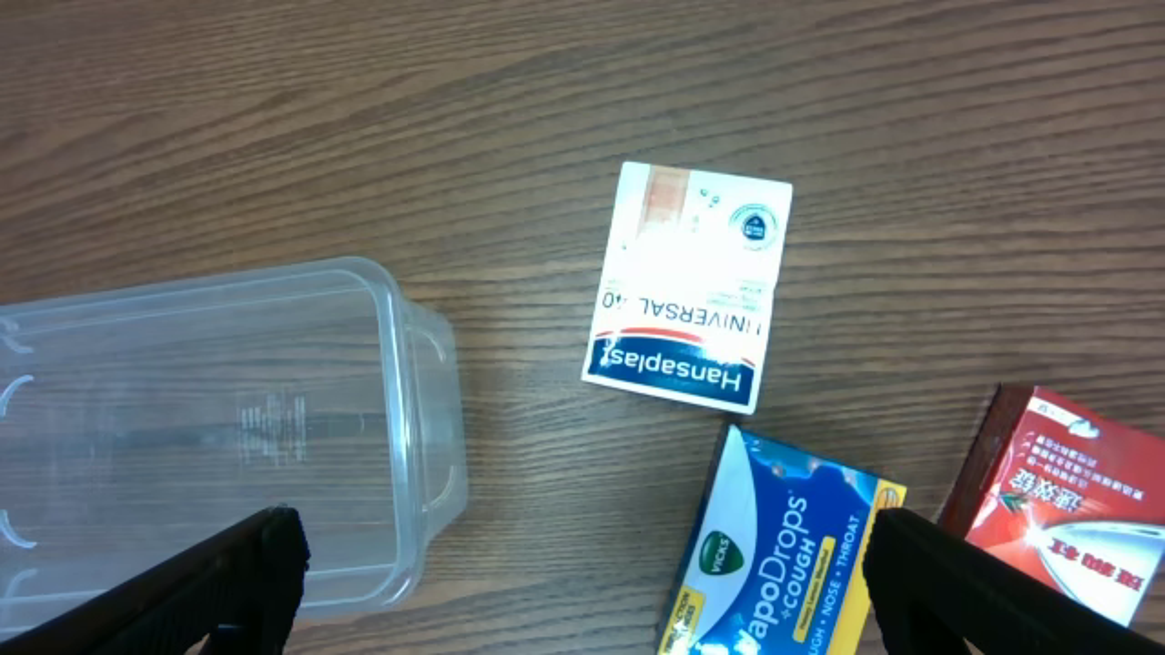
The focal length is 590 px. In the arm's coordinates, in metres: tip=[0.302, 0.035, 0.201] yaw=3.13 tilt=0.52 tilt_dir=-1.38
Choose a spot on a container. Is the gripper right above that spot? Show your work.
Container: at (221, 397)
Going straight down, the gripper lands at: (624, 426)
Error right in the picture ≈ -0.231 m
Error up in the picture ≈ 0.011 m
Picture right, in the arm's axes = (cos(yaw), sin(yaw)) = (cos(3.13), sin(3.13)) = (-1.000, 0.012)
Picture up, in the arm's axes = (-sin(yaw), cos(yaw)) = (-0.012, -1.000)
Move = error right × picture right + error up × picture up = -0.231 × (-1.000, 0.012) + 0.011 × (-0.012, -1.000) = (0.231, -0.014) m
Target = tip + move = (0.302, 0.035) + (0.231, -0.014) = (0.533, 0.021) m
Distance to move = √(0.231² + (-0.014)²) = 0.231 m
Lined up (within 0.02 m)? 0.231 ≥ 0.02, so no
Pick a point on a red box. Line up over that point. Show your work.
Red box: at (1058, 497)
Going straight down, the gripper lands at: (624, 426)
Error right in the picture ≈ 0.186 m
Error up in the picture ≈ -0.024 m
Picture right, in the arm's axes = (cos(yaw), sin(yaw)) = (cos(3.13), sin(3.13)) = (-1.000, 0.012)
Picture up, in the arm's axes = (-sin(yaw), cos(yaw)) = (-0.012, -1.000)
Move = error right × picture right + error up × picture up = 0.186 × (-1.000, 0.012) + (-0.024) × (-0.012, -1.000) = (-0.186, 0.026) m
Target = tip + move = (0.302, 0.035) + (-0.186, 0.026) = (0.116, 0.061) m
Distance to move = √((-0.186)² + 0.026²) = 0.188 m
Lined up before moving (within 0.02 m)? 0.188 ≥ 0.02, so no
